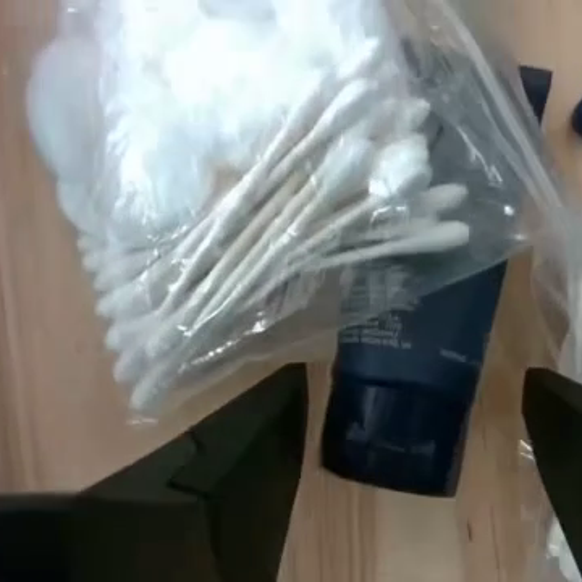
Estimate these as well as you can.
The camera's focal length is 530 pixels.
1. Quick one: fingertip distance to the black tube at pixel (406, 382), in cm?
1.6
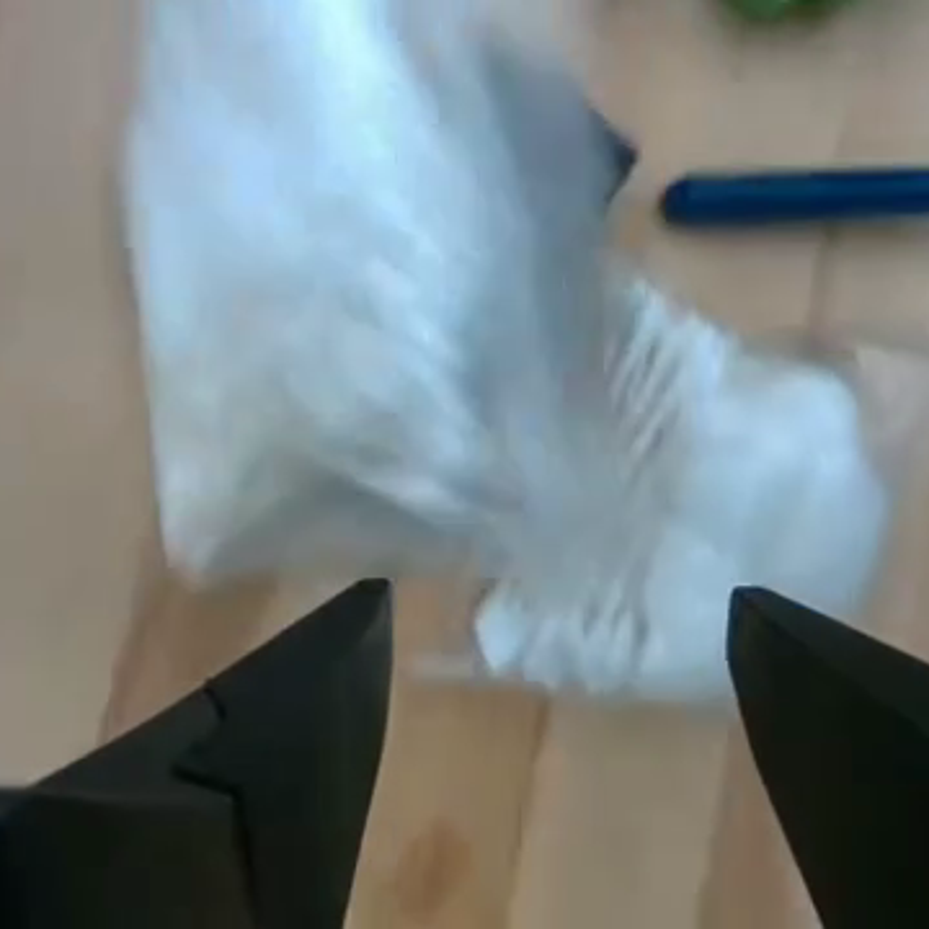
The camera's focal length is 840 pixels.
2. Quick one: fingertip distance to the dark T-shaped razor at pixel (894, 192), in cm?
14.2
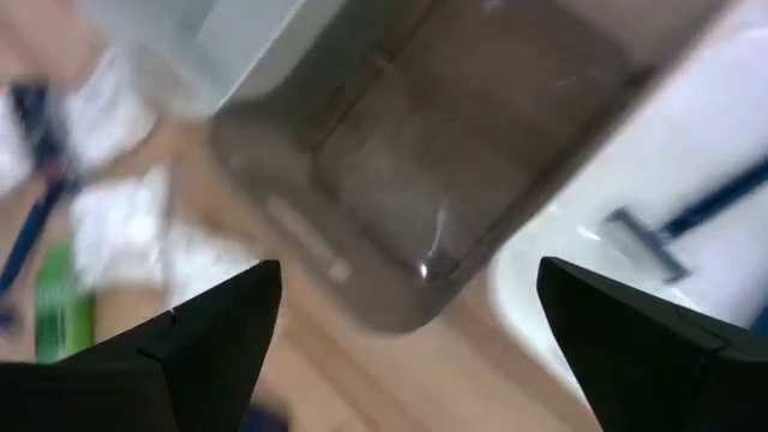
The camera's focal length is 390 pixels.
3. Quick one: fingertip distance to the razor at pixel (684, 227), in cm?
15.7
